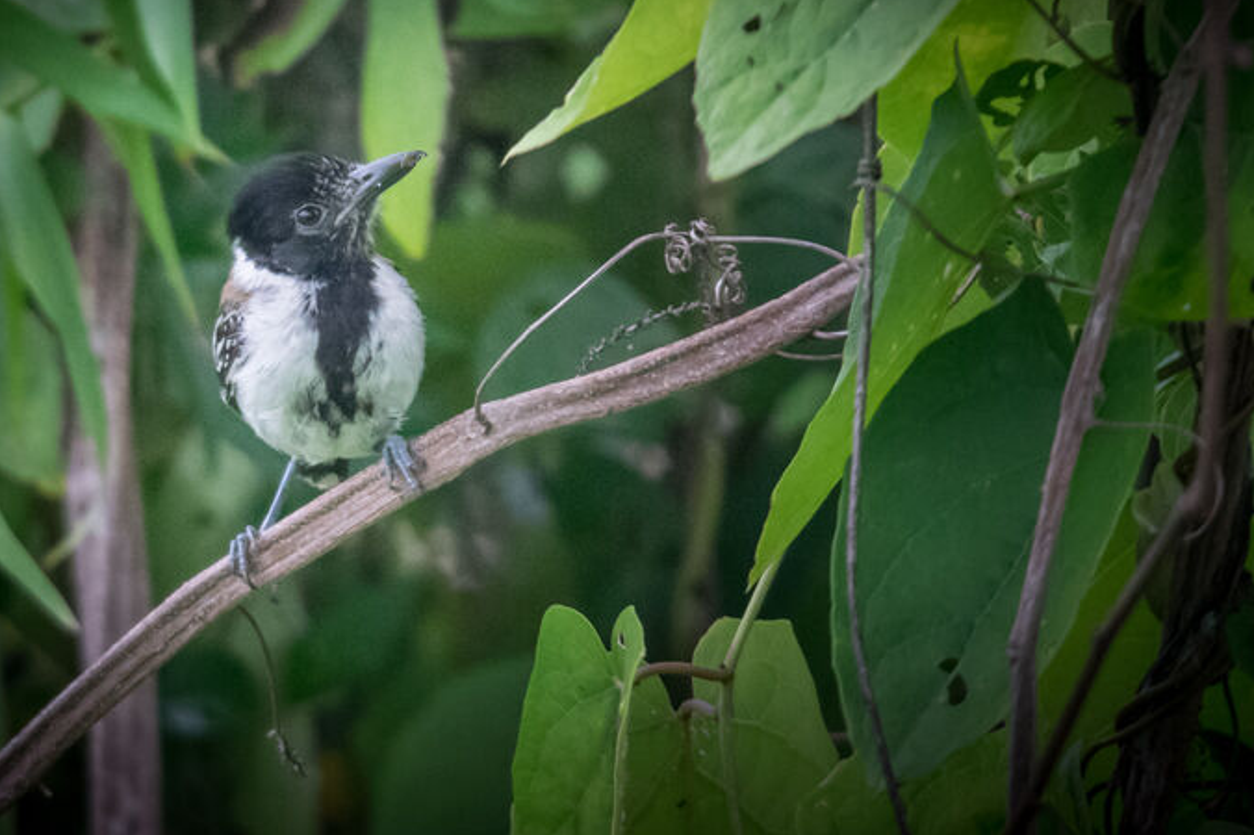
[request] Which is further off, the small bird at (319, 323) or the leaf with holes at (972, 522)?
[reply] Given the small bird at (319, 323) and the leaf with holes at (972, 522), the farther one from the lens is the small bird.
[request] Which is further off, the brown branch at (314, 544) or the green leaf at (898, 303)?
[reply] Given the brown branch at (314, 544) and the green leaf at (898, 303), the farther one from the lens is the brown branch.
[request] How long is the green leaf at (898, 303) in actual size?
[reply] Along its longest axis, the green leaf at (898, 303) measures 12.9 cm.
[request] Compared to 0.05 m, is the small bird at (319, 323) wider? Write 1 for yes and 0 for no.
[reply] 1
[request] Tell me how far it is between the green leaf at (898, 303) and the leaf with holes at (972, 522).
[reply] In the real scene, the green leaf at (898, 303) and the leaf with holes at (972, 522) are separated by 5.8 cm, point to point.
